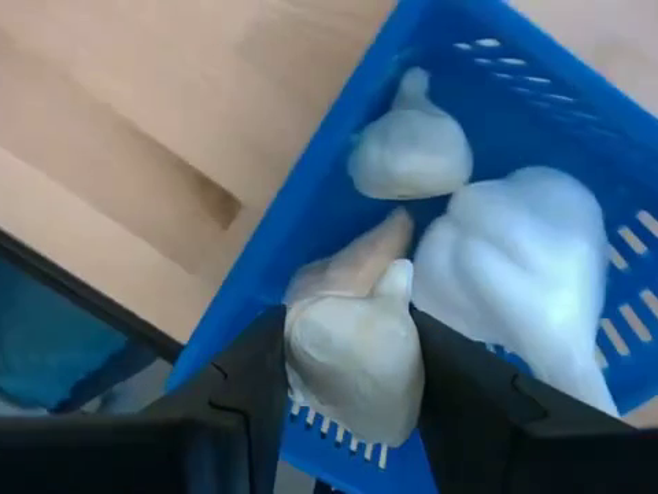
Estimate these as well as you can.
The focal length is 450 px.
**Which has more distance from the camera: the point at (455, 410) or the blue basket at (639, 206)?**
The blue basket at (639, 206).

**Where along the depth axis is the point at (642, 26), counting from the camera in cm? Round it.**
Approx. 13 centimeters.

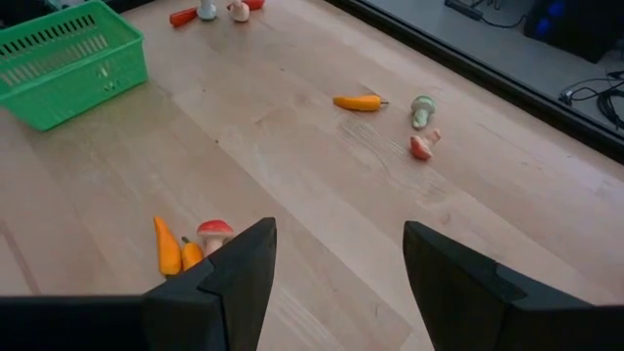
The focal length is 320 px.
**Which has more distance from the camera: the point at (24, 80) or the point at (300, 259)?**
The point at (24, 80).

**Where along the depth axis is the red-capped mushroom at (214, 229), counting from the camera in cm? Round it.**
Approx. 25 centimeters.

